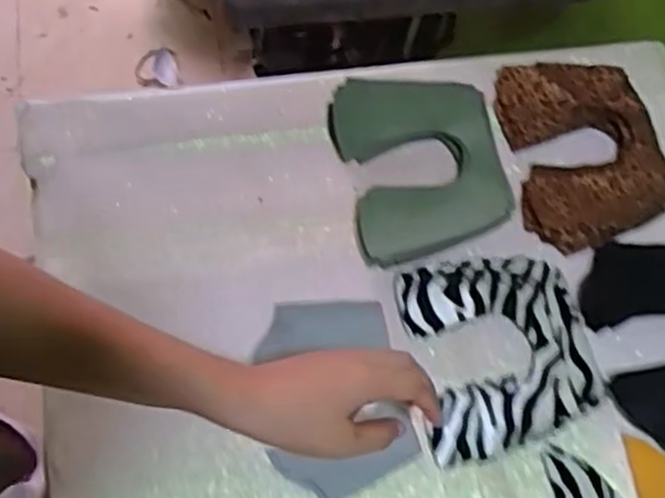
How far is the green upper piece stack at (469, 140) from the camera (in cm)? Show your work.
Edges: (355, 78), (405, 262)
Real size ≈ 16.3 cm
Size in the image = √((405 − 355)² + (262 − 78)²) = 191 px
Focal length ≈ 770 px
Depth = focal length × real size / size in the image = 770 × 16.3 / 191 = 65.7 cm
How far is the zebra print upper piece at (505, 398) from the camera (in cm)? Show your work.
Edges: (446, 262), (492, 458)
Real size ≈ 16.1 cm
Size in the image = √((492 − 446)² + (458 − 262)²) = 201 px
Depth = focal length × real size / size in the image = 770 × 16.1 / 201 = 61.7 cm
